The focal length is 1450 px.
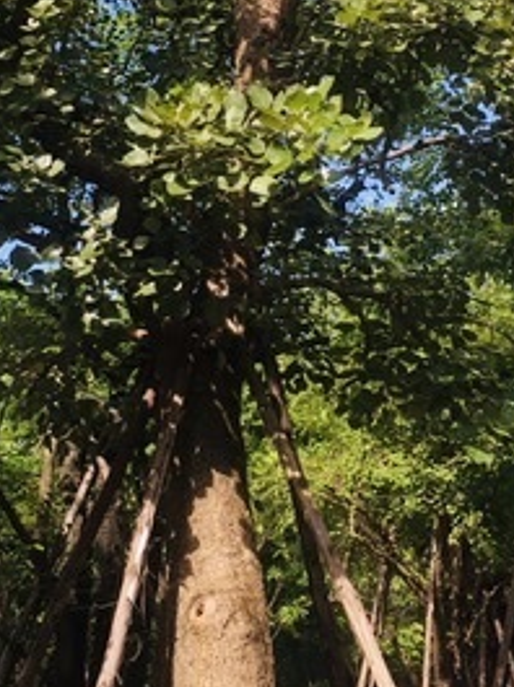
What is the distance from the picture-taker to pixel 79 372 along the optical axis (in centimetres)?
772

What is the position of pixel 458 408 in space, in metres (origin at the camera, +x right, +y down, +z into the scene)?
(1.01, 0.32, 7.37)

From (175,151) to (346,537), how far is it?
1319cm

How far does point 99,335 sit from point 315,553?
146 centimetres

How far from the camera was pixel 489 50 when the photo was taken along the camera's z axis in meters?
6.36

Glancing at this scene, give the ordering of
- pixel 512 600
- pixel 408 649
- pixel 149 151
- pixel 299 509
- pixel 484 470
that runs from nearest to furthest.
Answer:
pixel 149 151
pixel 299 509
pixel 512 600
pixel 484 470
pixel 408 649

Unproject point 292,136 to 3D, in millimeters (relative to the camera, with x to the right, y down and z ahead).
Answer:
(131, -775, 5377)

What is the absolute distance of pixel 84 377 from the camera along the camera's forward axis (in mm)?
7928

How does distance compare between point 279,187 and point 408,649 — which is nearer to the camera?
point 279,187

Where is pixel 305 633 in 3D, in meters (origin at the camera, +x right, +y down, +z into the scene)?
(0.95, 5.71, 29.41)

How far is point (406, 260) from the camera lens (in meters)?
10.3

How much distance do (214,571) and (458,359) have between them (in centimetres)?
173

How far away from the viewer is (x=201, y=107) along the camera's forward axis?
531cm

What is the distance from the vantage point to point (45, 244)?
20.1 feet

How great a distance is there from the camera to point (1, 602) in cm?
1734

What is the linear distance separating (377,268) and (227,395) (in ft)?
3.61

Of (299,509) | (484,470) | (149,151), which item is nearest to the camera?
(149,151)

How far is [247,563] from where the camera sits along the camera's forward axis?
260 inches

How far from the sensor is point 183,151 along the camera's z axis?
541 centimetres

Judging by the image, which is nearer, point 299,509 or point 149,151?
point 149,151

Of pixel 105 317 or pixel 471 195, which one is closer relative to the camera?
pixel 105 317

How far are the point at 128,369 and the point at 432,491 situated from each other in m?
9.59

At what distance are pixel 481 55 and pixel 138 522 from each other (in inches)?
100
